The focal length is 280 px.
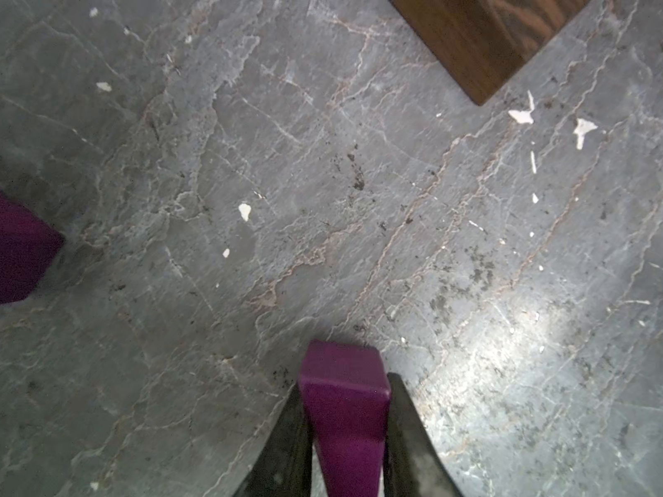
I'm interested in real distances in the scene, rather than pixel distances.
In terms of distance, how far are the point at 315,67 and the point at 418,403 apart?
0.407 feet

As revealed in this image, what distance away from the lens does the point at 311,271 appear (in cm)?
10.5

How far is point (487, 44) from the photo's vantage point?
7.9cm

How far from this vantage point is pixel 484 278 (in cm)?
10.2

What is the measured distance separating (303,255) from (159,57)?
0.286 feet

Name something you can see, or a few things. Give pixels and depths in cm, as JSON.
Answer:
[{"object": "purple wedge", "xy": [346, 430], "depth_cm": 7.4}]

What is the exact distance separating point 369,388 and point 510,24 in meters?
0.101

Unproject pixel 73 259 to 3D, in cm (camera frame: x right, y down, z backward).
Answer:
(-9.5, 0.4, -10.9)

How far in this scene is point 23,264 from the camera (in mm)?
102

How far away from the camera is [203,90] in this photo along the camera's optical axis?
104 millimetres

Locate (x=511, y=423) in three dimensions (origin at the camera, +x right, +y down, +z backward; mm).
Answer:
(69, 62, -103)

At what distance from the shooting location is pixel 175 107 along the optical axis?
0.105m

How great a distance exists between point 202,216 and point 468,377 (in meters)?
0.114

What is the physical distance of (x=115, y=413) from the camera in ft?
0.362

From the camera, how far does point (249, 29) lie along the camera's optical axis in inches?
4.05
